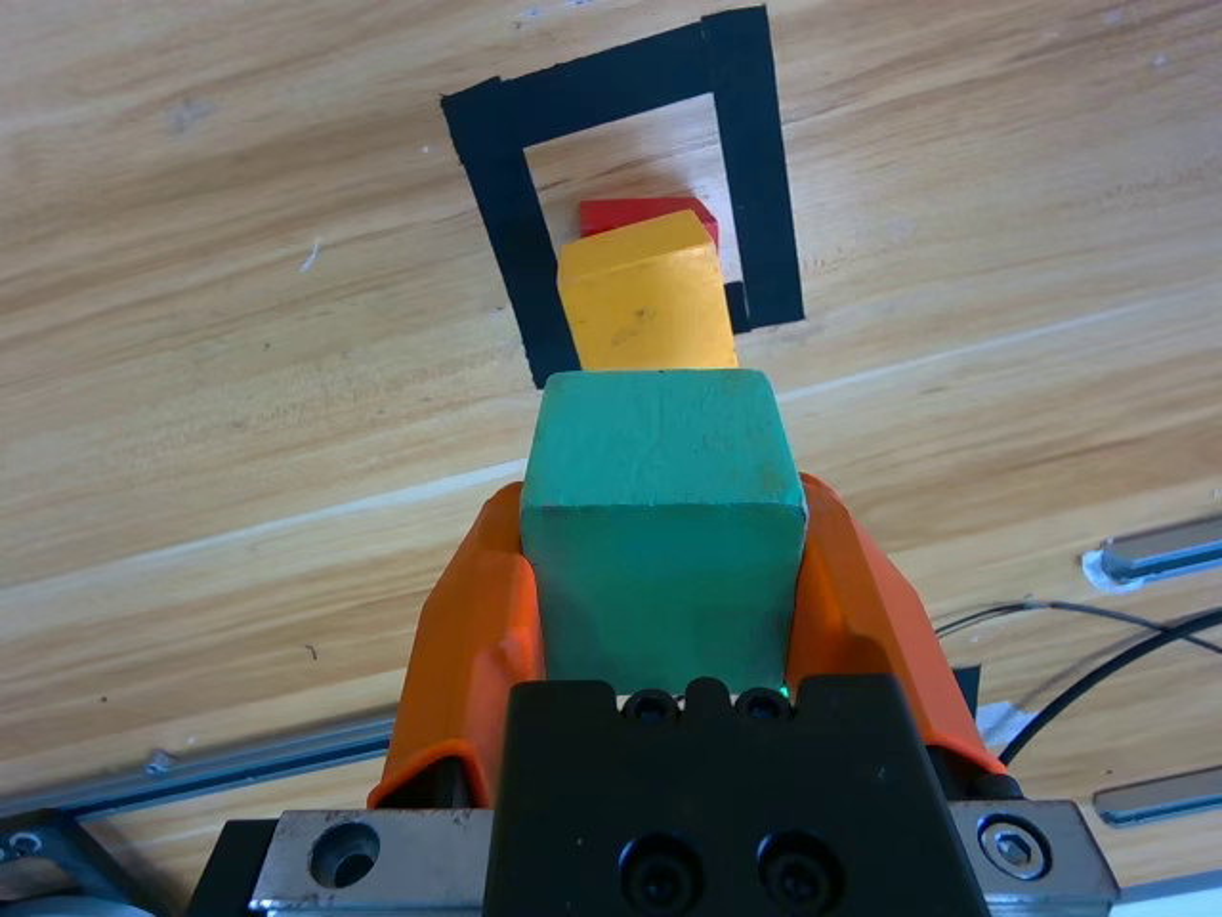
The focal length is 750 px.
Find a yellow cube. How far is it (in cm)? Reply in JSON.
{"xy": [646, 297], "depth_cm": 18.5}
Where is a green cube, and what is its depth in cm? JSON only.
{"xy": [659, 524], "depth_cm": 10.7}
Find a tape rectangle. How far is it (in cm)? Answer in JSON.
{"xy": [749, 153], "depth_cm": 24.4}
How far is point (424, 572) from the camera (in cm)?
32.2
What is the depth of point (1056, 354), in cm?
28.8
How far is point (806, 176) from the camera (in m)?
0.25
